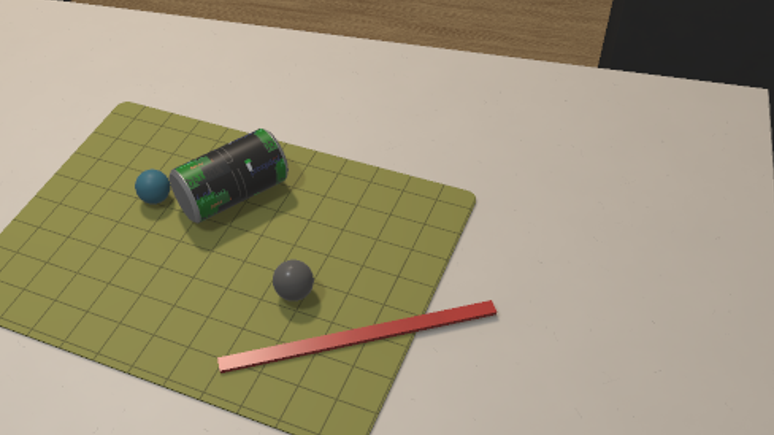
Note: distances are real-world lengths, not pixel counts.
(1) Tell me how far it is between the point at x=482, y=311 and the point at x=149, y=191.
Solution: Around 39.7 cm
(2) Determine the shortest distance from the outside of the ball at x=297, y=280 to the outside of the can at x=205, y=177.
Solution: Around 11.2 cm
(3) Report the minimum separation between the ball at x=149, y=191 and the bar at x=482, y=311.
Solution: Around 22.9 cm
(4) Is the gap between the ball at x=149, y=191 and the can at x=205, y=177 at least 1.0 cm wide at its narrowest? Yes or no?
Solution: No
